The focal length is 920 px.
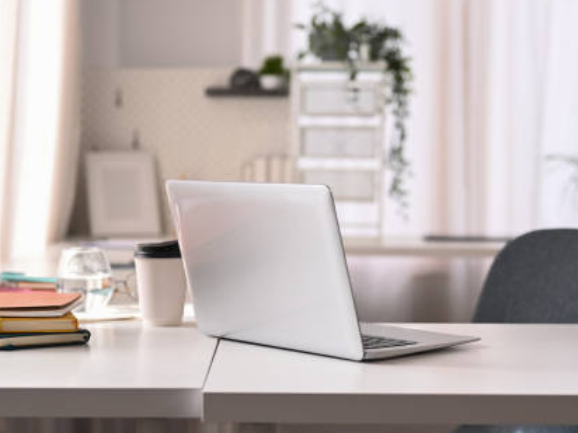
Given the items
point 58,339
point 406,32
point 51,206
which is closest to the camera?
point 58,339

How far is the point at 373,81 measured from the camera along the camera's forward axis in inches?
142

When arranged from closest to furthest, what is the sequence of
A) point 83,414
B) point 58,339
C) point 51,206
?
point 83,414, point 58,339, point 51,206

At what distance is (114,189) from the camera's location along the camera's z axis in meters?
3.92

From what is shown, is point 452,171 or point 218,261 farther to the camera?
point 452,171

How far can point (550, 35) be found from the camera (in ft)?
13.7

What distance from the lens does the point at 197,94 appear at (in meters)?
4.01

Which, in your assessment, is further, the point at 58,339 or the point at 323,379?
the point at 58,339

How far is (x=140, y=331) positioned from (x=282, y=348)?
28 centimetres

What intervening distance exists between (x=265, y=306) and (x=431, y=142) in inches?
115

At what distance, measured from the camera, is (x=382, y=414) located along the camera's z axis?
1.09 meters

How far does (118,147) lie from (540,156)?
6.17 ft

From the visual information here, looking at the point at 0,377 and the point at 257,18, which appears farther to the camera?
the point at 257,18

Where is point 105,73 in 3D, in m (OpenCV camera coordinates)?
(-0.80, -0.63, 4.02)

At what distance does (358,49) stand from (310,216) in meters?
2.52

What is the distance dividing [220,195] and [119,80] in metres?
2.81

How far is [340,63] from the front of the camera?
11.9 ft

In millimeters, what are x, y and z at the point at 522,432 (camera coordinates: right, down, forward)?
(437, 405, 1752)

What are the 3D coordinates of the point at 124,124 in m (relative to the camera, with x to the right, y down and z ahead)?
(-0.73, -0.41, 4.04)

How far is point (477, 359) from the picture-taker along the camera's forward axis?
131 cm

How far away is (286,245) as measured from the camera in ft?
4.24

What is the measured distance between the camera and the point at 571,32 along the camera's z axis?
13.7ft

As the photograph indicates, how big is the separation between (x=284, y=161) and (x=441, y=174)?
2.42 feet
